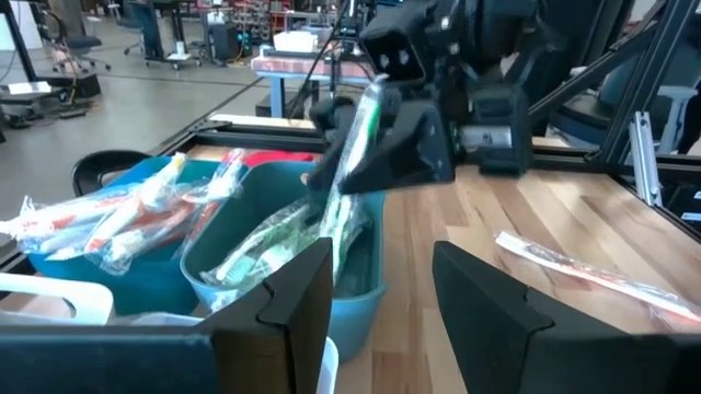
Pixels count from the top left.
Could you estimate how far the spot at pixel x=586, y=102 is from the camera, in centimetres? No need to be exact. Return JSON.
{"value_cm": 235}
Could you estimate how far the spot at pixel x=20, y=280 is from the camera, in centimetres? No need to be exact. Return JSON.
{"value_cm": 22}
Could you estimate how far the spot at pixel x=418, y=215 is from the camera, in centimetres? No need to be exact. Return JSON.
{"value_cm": 47}
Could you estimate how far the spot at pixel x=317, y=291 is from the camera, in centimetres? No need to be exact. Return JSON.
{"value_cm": 8}
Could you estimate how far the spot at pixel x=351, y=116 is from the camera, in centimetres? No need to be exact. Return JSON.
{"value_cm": 28}
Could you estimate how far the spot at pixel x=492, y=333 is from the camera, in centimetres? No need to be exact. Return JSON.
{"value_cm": 7}
